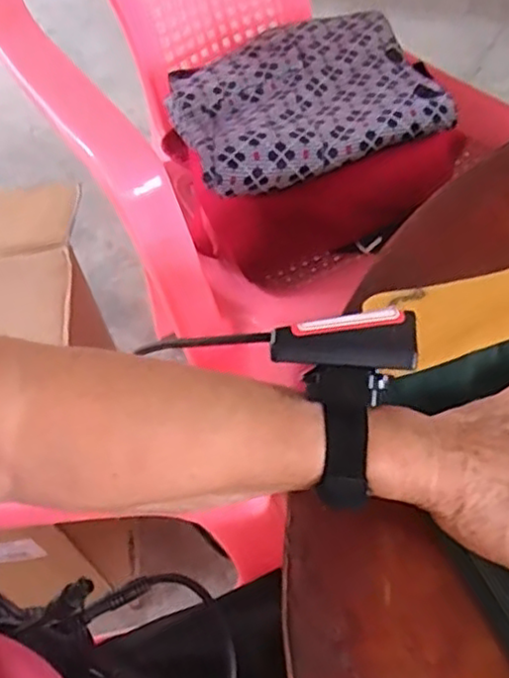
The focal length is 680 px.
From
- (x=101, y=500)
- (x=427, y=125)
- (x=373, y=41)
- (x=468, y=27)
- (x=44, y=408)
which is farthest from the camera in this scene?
(x=468, y=27)

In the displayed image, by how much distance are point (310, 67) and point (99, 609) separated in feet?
1.771

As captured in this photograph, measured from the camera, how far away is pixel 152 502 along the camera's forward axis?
0.319m

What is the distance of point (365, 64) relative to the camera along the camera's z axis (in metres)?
0.686

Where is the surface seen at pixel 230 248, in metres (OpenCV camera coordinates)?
(-0.023, -0.084, 0.649)

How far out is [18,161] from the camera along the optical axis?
1.272 meters

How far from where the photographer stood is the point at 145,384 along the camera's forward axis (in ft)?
0.992

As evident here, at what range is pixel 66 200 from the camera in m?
0.813

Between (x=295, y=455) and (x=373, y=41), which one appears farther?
(x=373, y=41)

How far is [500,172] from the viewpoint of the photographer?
0.511 metres

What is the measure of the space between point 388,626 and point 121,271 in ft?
3.148

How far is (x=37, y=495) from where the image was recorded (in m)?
0.305

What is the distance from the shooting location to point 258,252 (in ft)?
2.131

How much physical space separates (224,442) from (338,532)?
10.4 cm

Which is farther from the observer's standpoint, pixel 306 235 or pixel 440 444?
pixel 306 235

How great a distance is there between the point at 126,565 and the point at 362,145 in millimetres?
579

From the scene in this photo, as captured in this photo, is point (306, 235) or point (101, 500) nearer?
point (101, 500)

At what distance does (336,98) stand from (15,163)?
801 mm

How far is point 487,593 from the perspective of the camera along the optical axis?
0.338 m

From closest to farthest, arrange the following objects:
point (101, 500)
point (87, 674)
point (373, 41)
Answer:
point (101, 500) → point (87, 674) → point (373, 41)

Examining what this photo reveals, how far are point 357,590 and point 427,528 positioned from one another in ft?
0.165

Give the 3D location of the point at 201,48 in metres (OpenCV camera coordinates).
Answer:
(-0.060, -0.330, 0.807)

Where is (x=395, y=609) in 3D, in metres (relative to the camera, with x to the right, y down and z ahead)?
(0.073, 0.141, 0.345)
